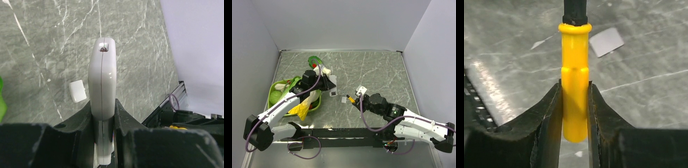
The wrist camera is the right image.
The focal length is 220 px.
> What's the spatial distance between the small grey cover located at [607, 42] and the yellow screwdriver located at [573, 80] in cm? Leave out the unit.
23.5
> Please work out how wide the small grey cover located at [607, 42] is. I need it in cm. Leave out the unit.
3.5
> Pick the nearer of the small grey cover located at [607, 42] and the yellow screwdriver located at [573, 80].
yellow screwdriver
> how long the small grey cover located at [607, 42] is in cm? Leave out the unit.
5.1
